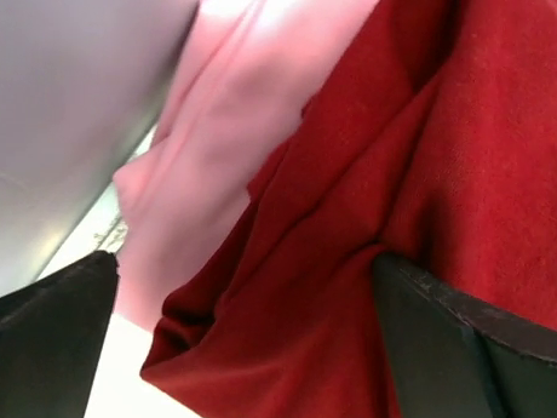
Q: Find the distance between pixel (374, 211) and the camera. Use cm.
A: Pixel (374, 211) is at a depth of 13.9 cm.
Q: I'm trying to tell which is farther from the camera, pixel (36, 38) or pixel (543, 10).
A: Between pixel (36, 38) and pixel (543, 10), the object deeper in the scene is pixel (543, 10).
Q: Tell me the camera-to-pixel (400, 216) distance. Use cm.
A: The z-distance from the camera to pixel (400, 216) is 13.7 cm.
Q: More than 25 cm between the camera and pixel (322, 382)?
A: no
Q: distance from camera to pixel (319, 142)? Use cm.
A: Measured from the camera, pixel (319, 142) is 14.2 cm away.
